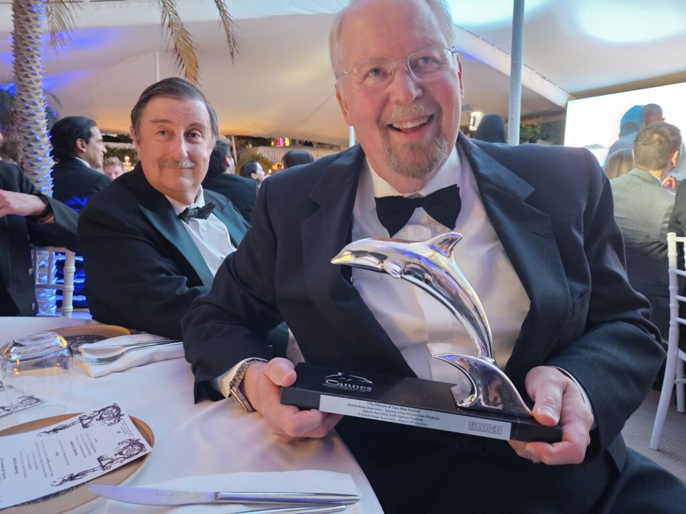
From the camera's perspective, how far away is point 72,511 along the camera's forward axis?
1.99 ft

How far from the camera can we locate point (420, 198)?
1.04 m

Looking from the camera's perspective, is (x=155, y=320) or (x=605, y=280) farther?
(x=155, y=320)

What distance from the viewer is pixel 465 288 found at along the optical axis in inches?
27.5

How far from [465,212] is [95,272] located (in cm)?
122

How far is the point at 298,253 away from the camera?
1091mm

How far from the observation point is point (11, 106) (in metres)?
9.03

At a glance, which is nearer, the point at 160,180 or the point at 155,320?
the point at 155,320

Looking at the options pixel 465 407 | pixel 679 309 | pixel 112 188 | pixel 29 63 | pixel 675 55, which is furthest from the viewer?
pixel 675 55

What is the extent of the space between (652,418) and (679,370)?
373 millimetres

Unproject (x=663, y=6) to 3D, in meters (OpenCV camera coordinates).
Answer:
(4.61, -3.61, 6.66)

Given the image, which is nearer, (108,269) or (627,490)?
(627,490)

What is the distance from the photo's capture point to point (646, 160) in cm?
333

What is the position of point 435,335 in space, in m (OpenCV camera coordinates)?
(0.20, 0.17, 1.02)

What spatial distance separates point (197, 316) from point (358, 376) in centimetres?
52

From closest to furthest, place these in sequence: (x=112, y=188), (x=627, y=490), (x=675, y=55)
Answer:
(x=627, y=490) → (x=112, y=188) → (x=675, y=55)

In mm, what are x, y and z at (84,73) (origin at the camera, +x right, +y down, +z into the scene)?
(-5130, -3640, 9195)

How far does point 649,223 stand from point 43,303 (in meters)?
4.11

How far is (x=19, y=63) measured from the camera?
13.0ft

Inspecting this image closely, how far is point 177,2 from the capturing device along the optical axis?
24.9ft

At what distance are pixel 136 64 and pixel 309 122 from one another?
5.61m

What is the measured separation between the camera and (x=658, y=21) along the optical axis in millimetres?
7004

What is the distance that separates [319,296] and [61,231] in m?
1.74
